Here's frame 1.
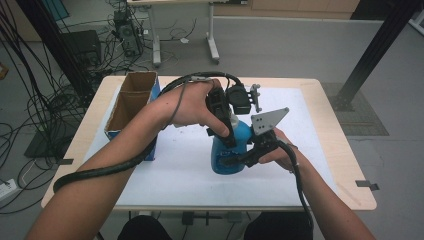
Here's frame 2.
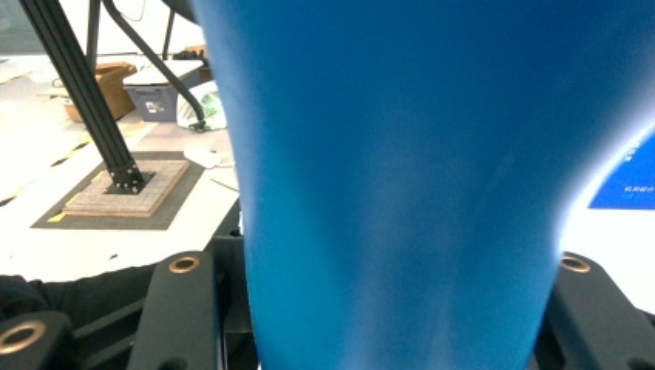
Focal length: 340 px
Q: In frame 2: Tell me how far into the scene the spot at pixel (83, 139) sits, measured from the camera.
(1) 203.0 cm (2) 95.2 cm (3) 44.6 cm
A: (1) 203.0 cm
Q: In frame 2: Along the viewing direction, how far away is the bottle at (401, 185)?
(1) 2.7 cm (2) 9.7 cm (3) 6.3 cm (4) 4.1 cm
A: (4) 4.1 cm
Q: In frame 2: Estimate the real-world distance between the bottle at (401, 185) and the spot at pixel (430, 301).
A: 2.1 cm
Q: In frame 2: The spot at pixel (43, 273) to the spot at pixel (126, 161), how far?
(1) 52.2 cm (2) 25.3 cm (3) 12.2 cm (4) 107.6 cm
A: (1) 52.2 cm
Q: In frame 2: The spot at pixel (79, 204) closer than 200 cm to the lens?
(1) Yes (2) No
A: (1) Yes
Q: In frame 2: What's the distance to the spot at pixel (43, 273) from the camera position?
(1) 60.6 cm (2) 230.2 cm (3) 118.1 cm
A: (3) 118.1 cm
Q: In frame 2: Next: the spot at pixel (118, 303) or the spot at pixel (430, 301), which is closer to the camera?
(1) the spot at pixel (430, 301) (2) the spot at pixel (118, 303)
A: (1) the spot at pixel (430, 301)
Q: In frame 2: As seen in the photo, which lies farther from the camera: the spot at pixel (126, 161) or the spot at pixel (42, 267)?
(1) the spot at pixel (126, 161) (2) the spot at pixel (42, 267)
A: (1) the spot at pixel (126, 161)
